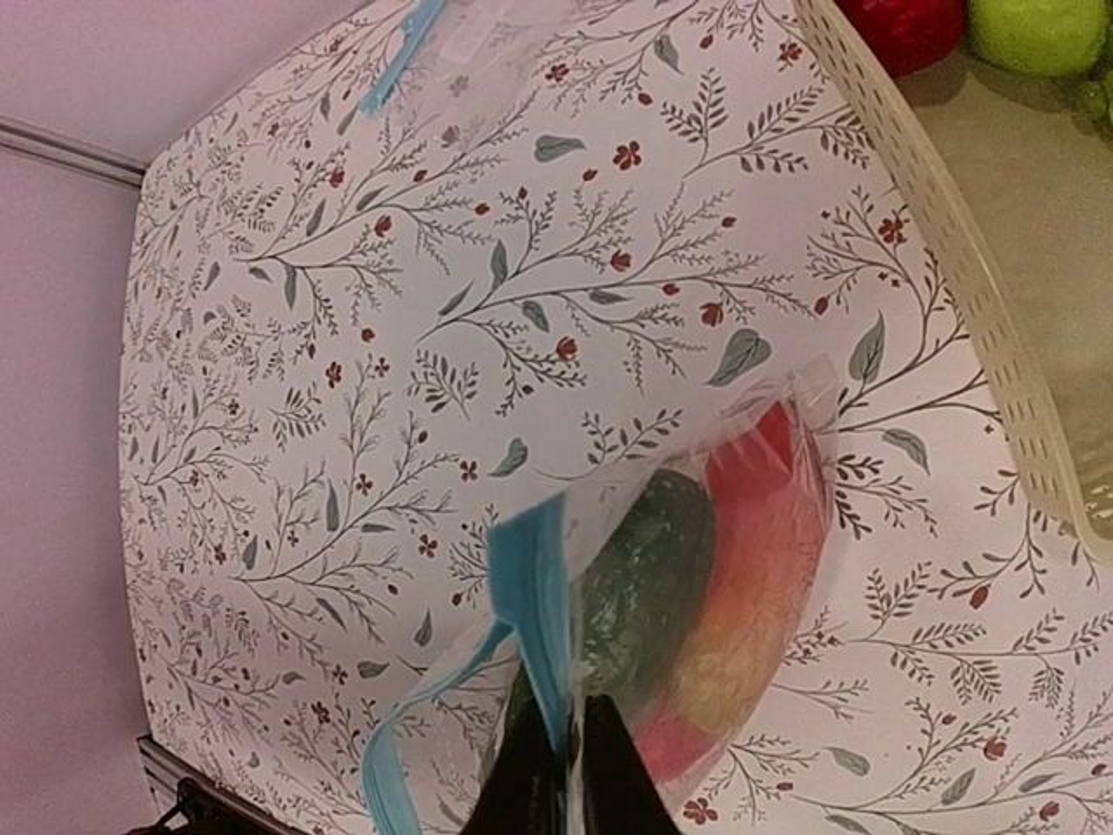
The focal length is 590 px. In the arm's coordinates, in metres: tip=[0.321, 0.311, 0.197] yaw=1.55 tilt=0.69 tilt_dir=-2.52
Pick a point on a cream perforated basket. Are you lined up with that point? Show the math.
Cream perforated basket: at (1021, 242)
Going straight down, the gripper lands at: (743, 557)
Error right in the image ≈ 0.145 m
Error up in the image ≈ 0.135 m
Image right, in the arm's axes = (cos(yaw), sin(yaw)) = (cos(1.55), sin(1.55)) = (0.021, 1.000)
Image up, in the arm's axes = (-sin(yaw), cos(yaw)) = (-1.000, 0.021)
Move = error right × image right + error up × image up = 0.145 × (0.021, 1.000) + 0.135 × (-1.000, 0.021) = (-0.132, 0.148) m
Target = tip + move = (0.321, 0.311) + (-0.132, 0.148) = (0.189, 0.459) m
Distance to move = √((-0.132)² + 0.148²) = 0.198 m
Lined up (within 0.02 m)? 0.198 ≥ 0.02, so no
